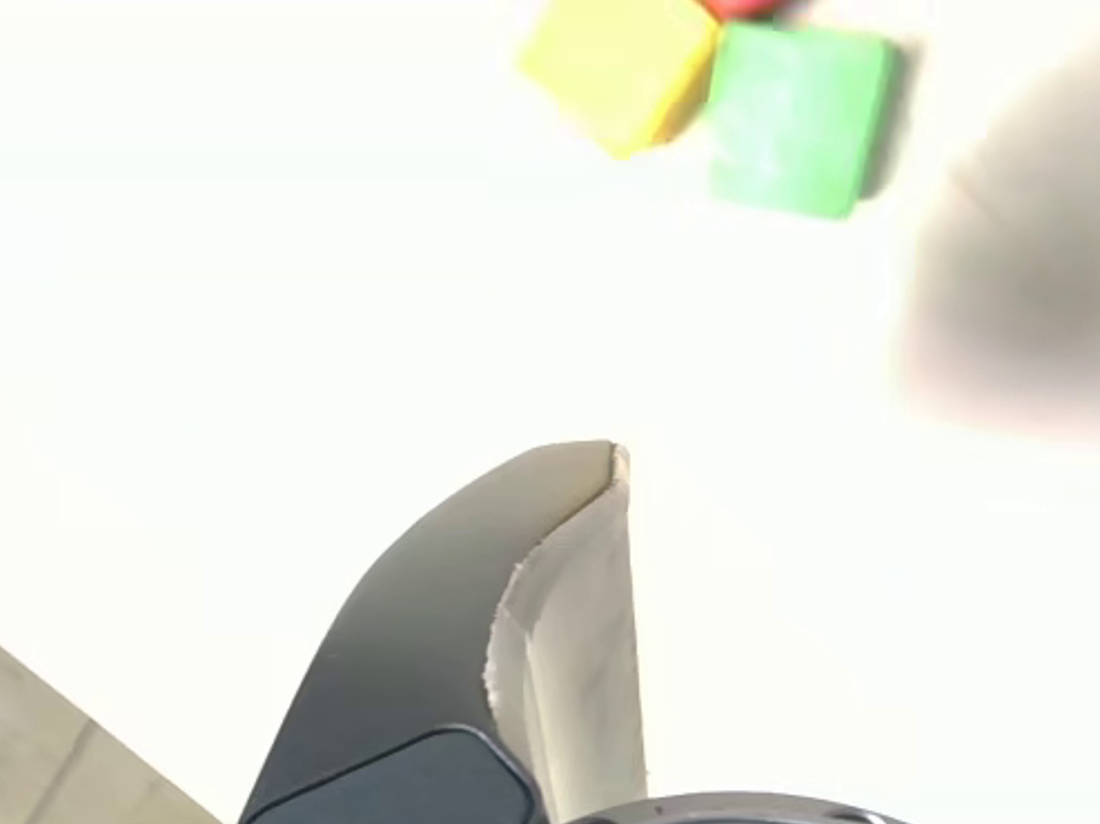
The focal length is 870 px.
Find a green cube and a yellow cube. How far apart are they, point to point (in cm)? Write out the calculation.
Green cube: pixel (796, 112), depth ≈ 20.8 cm
Yellow cube: pixel (622, 61), depth ≈ 21.8 cm
Offset across the image ≈ 4.6 cm
Depth offset = 21.8 - 20.8 = 1.0 cm
Distance = sqrt(offset across the image^2 + depth offset^2) = sqrt(4.6^2 + 1.0^2) = 4.7 cm
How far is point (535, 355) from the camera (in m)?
0.300
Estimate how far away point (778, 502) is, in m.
0.298
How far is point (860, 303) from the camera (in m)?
0.259
